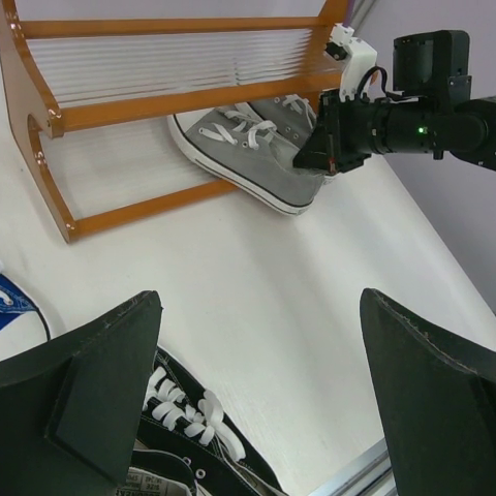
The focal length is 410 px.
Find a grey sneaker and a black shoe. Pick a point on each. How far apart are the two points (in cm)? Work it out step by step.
Grey sneaker: pixel (236, 147), depth ≈ 57.3 cm
Black shoe: pixel (185, 423), depth ≈ 36.6 cm
Difference in the image plane ≈ 30.5 cm
Depth difference = 57.3 − 36.6 = 20.7 cm
Straight-line distance = √(difference in the image plane² + depth difference²) = √(30.5² + 20.7²) = 36.9 cm
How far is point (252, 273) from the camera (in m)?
0.558
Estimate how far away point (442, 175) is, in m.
0.783
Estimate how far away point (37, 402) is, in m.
0.069
